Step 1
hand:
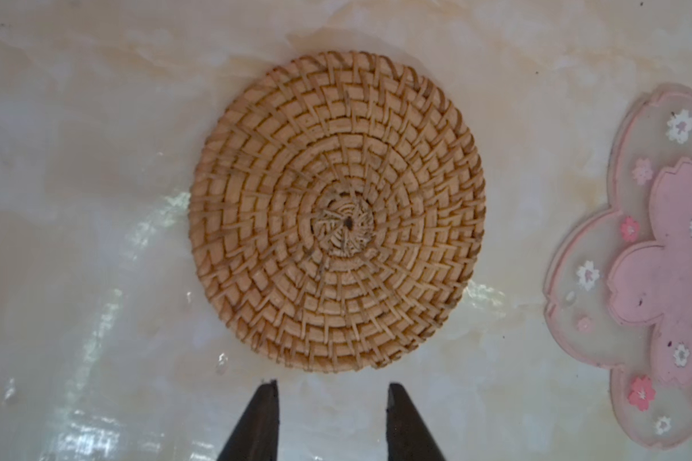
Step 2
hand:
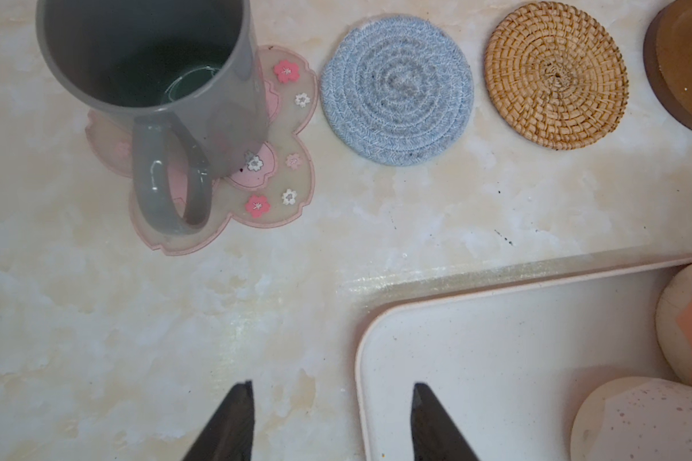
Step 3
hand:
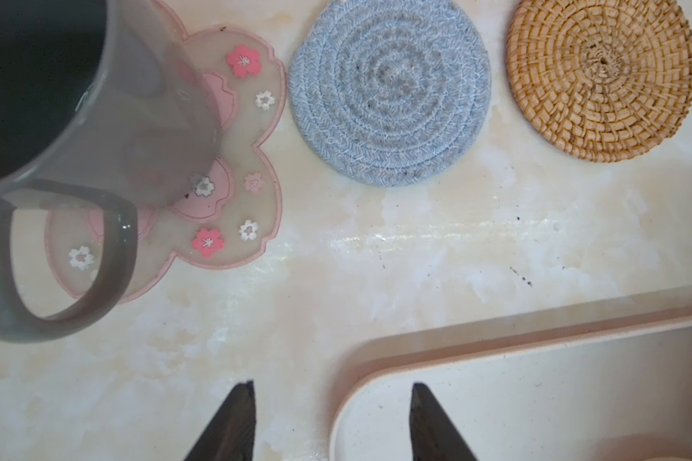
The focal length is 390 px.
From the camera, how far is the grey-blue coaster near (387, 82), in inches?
Maybe 8.1 inches.

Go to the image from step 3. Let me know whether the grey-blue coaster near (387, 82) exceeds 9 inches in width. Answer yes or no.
no

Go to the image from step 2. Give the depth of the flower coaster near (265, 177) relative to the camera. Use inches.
It's roughly 10.1 inches from the lens.

